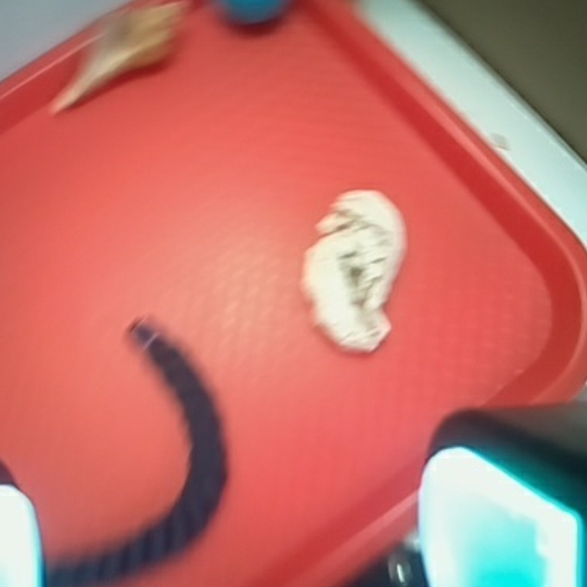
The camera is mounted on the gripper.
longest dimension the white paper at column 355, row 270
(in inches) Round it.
3in.
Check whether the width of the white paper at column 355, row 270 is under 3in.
Yes.
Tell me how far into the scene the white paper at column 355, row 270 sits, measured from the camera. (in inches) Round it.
9in.
